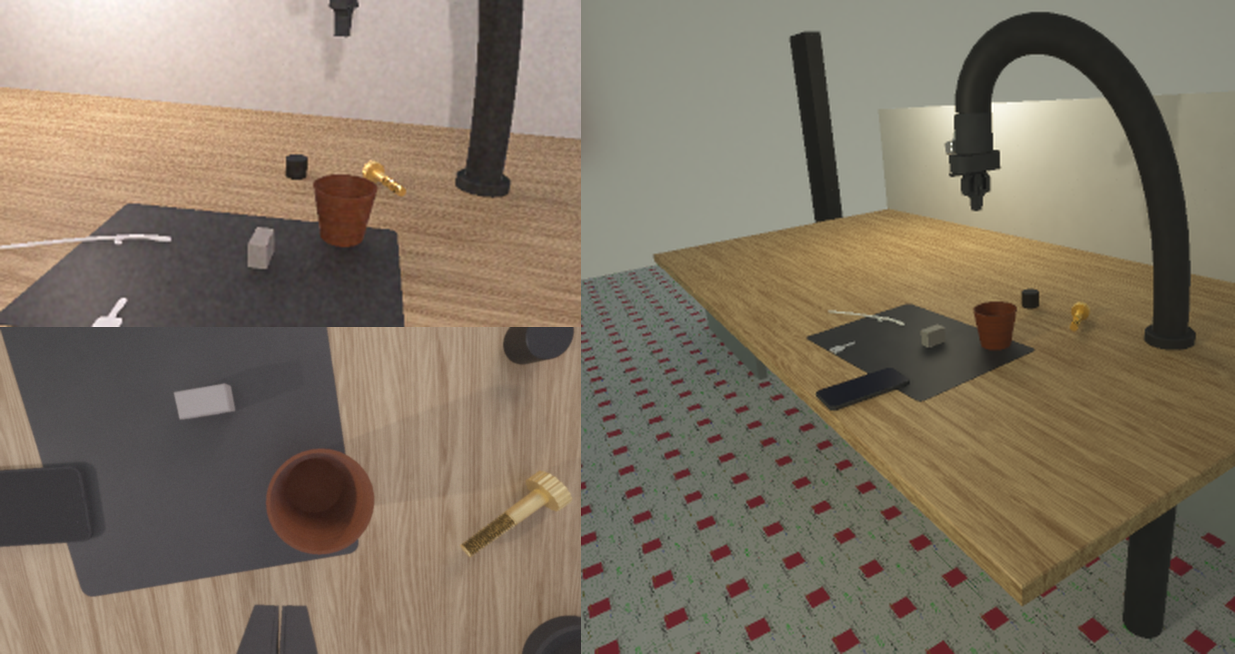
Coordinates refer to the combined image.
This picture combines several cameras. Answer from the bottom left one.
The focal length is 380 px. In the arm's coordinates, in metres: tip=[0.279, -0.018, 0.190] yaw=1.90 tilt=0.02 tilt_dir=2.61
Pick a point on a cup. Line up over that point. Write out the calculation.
Cup: at (319, 501)
Going straight down, the gripper lands at: (286, 477)
Gap right in the picture ≈ 0.033 m
Gap up in the picture ≈ -0.026 m
Picture right, in the arm's axes = (cos(yaw), sin(yaw)) = (cos(1.90), sin(1.90)) = (-0.323, 0.946)
Picture up, in the arm's axes = (-sin(yaw), cos(yaw)) = (-0.946, -0.323)
Move = gap right × picture right + gap up × picture up = 0.033 × (-0.323, 0.946) + (-0.026) × (-0.946, -0.323) = (0.014, 0.040) m
Goal = tip + move = (0.279, -0.018) + (0.014, 0.040) = (0.293, 0.022) m
Distance to move = √(0.014² + 0.040²) = 0.042 m
Lined up before the move (within 0.02 m)? 0.042 ≥ 0.02, so no
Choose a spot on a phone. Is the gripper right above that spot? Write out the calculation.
Phone: at (44, 506)
Going straight down, the gripper lands at: (286, 477)
Gap right in the picture ≈ -0.233 m
Gap up in the picture ≈ -0.033 m
Picture right, in the arm's axes = (cos(yaw), sin(yaw)) = (cos(1.90), sin(1.90)) = (-0.323, 0.946)
Picture up, in the arm's axes = (-sin(yaw), cos(yaw)) = (-0.946, -0.323)
Move = gap right × picture right + gap up × picture up = -0.233 × (-0.323, 0.946) + (-0.033) × (-0.946, -0.323) = (0.106, -0.210) m
Goal = tip + move = (0.279, -0.018) + (0.106, -0.210) = (0.385, -0.228) m
Distance to move = √(0.106² + (-0.210)²) = 0.235 m
Lined up (within 0.02 m)? 0.235 ≥ 0.02, so no
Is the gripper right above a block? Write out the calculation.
Block: at (204, 402)
Going straight down, the gripper lands at: (286, 477)
Gap right in the picture ≈ -0.070 m
Gap up in the picture ≈ 0.066 m
Picture right, in the arm's axes = (cos(yaw), sin(yaw)) = (cos(1.90), sin(1.90)) = (-0.323, 0.946)
Picture up, in the arm's axes = (-sin(yaw), cos(yaw)) = (-0.946, -0.323)
Move = gap right × picture right + gap up × picture up = -0.070 × (-0.323, 0.946) + 0.066 × (-0.946, -0.323) = (-0.040, -0.088) m
Goal = tip + move = (0.279, -0.018) + (-0.040, -0.088) = (0.239, -0.106) m
Distance to move = √((-0.040)² + (-0.088)²) = 0.097 m
Lined up (within 0.02 m)? 0.097 ≥ 0.02, so no
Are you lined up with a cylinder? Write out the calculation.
Cylinder: at (536, 343)
Going straight down, the gripper lands at: (286, 477)
Gap right in the picture ≈ 0.204 m
Gap up in the picture ≈ 0.117 m
Picture right, in the arm's axes = (cos(yaw), sin(yaw)) = (cos(1.90), sin(1.90)) = (-0.323, 0.946)
Picture up, in the arm's axes = (-sin(yaw), cos(yaw)) = (-0.946, -0.323)
Move = gap right × picture right + gap up × picture up = 0.204 × (-0.323, 0.946) + 0.117 × (-0.946, -0.323) = (-0.177, 0.155) m
Goal = tip + move = (0.279, -0.018) + (-0.177, 0.155) = (0.102, 0.137) m
Distance to move = √((-0.177)² + 0.155²) = 0.235 m
Lined up (within 0.02 m)? 0.235 ≥ 0.02, so no
